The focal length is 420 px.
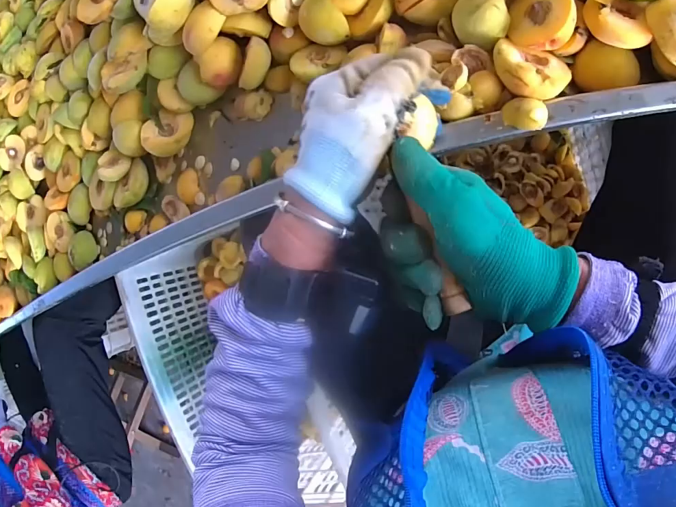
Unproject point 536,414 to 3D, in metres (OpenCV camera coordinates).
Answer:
(0.108, 0.091, 0.204)

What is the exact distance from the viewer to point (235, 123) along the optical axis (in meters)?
0.439

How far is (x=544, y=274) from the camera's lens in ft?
0.688

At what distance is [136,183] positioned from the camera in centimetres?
47.1

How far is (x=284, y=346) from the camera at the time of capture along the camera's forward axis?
10.83 inches

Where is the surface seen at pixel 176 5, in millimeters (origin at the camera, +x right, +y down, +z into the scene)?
(-167, -228, 324)

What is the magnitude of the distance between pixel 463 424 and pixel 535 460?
4.9 centimetres

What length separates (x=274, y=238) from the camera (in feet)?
0.876

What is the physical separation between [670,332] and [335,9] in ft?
1.181

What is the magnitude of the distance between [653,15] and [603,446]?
301 mm

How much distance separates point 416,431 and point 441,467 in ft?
0.097

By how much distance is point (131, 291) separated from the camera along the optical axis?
2.376ft

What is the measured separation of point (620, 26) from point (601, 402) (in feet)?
0.864

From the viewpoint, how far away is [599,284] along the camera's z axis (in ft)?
0.667

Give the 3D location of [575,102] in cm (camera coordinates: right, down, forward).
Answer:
(16.7, -11.7, 26.0)

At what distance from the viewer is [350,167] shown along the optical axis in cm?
24.3

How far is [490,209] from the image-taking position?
0.711 ft
